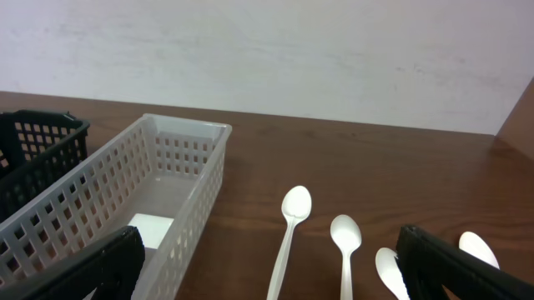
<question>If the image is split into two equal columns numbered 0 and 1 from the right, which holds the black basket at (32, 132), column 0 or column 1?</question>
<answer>column 1</answer>
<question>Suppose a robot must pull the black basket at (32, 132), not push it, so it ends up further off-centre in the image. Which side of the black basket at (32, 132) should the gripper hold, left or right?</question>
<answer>left</answer>
